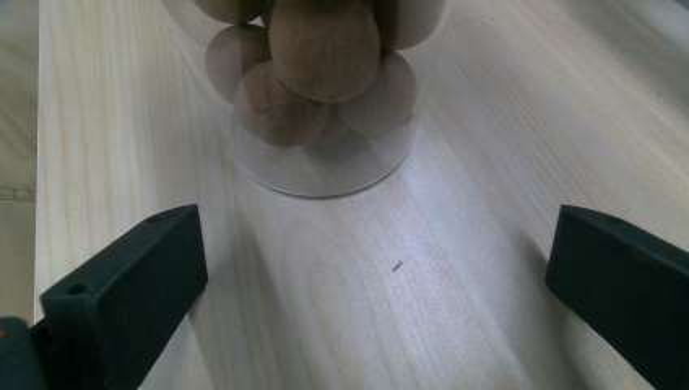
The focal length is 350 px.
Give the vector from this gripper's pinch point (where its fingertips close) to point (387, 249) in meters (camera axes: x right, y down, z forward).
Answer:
(0.007, 0.013, 0.017)

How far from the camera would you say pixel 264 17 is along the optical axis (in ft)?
0.273

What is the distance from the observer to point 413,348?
0.373ft

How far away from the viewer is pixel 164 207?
14.0 cm

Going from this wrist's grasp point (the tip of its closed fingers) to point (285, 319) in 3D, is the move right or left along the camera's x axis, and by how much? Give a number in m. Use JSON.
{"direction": "left", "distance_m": 0.029}

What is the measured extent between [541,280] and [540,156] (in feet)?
0.175

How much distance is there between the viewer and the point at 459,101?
6.38 inches

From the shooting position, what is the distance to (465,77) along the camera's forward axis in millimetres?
169

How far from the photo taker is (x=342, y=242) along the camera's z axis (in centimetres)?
13.1

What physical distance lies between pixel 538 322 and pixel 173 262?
11.3 centimetres

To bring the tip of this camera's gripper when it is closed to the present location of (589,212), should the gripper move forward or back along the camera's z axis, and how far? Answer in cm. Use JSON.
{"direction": "back", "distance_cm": 3.0}

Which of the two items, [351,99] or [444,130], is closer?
[351,99]

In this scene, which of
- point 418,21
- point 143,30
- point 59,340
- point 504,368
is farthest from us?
point 143,30

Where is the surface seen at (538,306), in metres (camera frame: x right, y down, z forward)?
(0.066, 0.038, 0.120)

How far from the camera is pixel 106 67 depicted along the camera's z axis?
0.175 m

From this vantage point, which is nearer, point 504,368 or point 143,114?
point 504,368

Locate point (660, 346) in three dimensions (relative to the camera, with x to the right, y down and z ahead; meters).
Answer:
(0.058, 0.028, 0.064)

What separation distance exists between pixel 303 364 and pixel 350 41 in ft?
0.316

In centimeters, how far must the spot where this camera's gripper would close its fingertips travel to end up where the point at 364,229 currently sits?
2.2

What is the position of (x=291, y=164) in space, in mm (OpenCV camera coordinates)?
(-19, -11, 126)

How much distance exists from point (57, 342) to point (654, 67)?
245 mm

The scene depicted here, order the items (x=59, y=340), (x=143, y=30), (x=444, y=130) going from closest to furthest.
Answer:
(x=59, y=340) < (x=444, y=130) < (x=143, y=30)

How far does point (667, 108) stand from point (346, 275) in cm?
16.6

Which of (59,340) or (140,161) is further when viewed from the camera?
(140,161)

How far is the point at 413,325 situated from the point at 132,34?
200mm

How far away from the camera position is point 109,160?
0.150 meters

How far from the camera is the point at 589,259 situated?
0.078 m
